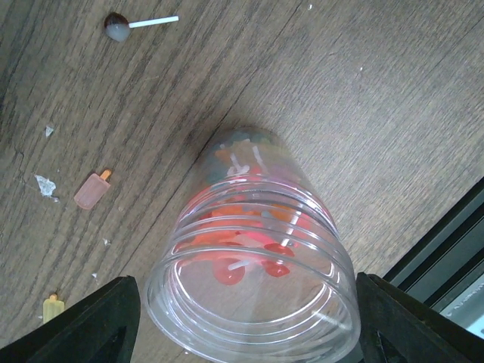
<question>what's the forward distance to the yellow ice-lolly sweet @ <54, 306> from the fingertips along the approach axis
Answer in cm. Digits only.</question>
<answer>10.7</answer>
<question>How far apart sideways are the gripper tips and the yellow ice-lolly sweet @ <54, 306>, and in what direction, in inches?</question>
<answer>left by 6.3</answer>
